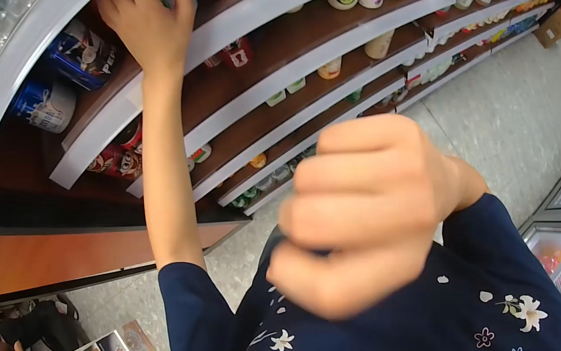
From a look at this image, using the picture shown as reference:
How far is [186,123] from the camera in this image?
0.484m

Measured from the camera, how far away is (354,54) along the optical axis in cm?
70.2

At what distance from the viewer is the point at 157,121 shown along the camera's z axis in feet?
0.845

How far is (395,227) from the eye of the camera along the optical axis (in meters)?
0.085

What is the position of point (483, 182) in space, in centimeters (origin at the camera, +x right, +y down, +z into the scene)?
(24.2, 0.5, 25.6)

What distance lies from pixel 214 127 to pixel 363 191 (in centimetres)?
44.1

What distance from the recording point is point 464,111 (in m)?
1.417

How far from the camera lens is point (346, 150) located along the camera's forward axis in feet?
0.345

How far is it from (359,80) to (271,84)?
1.309 ft

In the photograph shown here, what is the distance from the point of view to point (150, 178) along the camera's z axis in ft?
0.912

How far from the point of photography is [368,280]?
0.079m

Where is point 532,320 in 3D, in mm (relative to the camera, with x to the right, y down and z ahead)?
(185, 107, 111)

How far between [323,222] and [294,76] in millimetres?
440

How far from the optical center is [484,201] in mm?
239

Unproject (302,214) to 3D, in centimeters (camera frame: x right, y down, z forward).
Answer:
(0.7, 1.3, 8.9)
